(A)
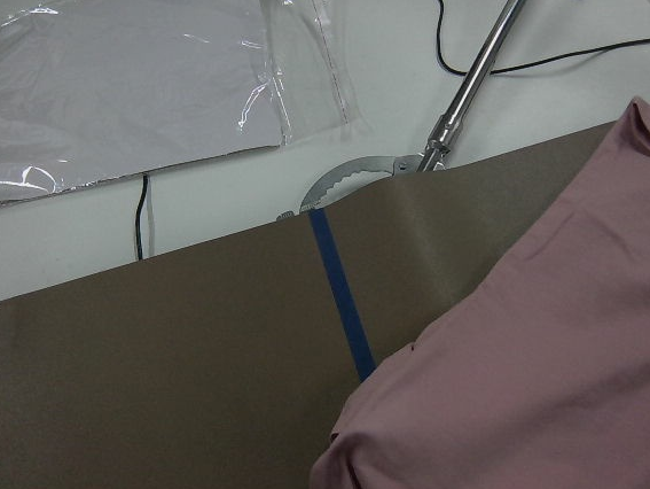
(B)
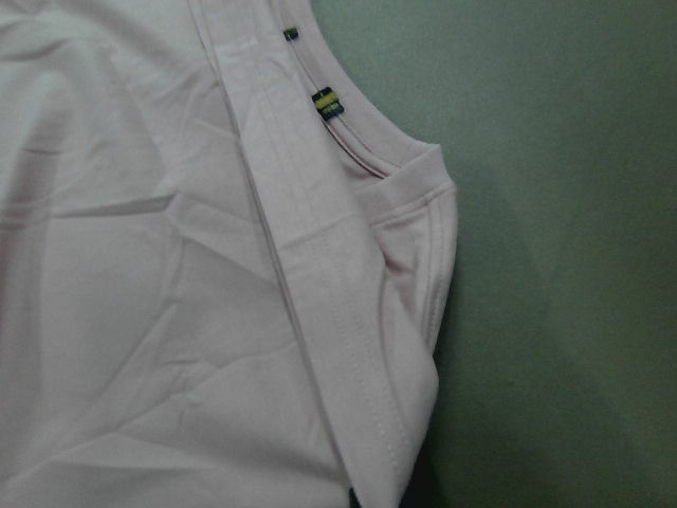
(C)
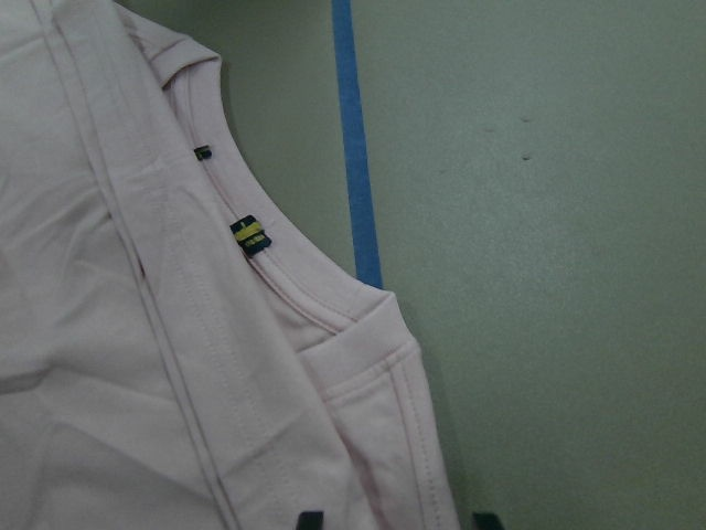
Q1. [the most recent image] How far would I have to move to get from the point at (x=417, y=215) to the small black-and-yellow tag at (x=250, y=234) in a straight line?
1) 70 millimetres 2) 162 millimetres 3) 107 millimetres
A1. 1

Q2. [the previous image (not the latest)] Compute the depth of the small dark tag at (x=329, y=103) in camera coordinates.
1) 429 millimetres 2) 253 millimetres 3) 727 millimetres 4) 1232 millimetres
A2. 2

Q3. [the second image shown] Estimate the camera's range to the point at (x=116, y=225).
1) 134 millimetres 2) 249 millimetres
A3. 2

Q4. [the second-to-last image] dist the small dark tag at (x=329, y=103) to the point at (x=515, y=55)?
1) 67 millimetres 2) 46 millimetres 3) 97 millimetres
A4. 3

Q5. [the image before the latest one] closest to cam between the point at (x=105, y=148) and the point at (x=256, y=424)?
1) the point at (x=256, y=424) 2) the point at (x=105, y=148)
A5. 1

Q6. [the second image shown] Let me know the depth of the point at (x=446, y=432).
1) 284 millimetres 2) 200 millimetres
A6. 2

